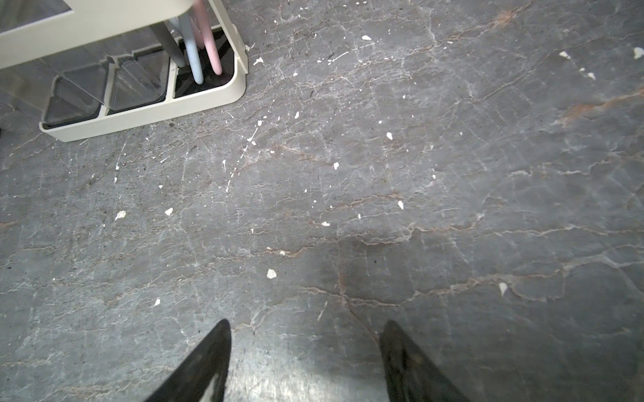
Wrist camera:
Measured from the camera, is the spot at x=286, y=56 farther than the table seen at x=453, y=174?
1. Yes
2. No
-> 1
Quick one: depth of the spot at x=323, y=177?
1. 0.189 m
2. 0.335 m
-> 1
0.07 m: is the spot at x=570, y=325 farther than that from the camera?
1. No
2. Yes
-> 2
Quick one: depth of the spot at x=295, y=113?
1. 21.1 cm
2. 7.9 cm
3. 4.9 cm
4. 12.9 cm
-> 1
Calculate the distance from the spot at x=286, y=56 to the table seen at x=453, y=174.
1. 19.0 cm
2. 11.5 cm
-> 1
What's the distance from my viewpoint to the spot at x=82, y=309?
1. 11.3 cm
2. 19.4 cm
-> 2
